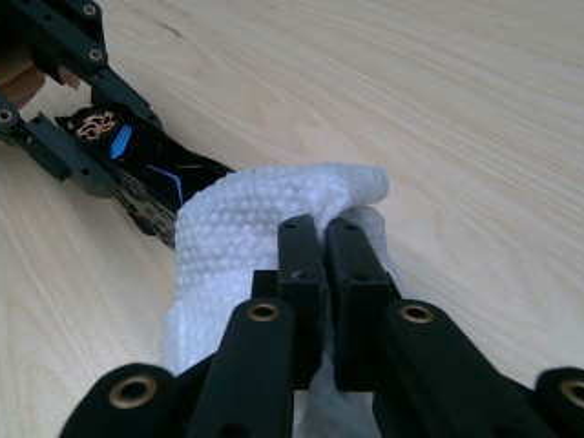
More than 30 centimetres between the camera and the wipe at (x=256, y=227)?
Nope.
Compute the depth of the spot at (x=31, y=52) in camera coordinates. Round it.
19 centimetres.
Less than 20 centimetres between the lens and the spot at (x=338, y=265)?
Yep.
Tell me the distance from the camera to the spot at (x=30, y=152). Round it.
16 centimetres.
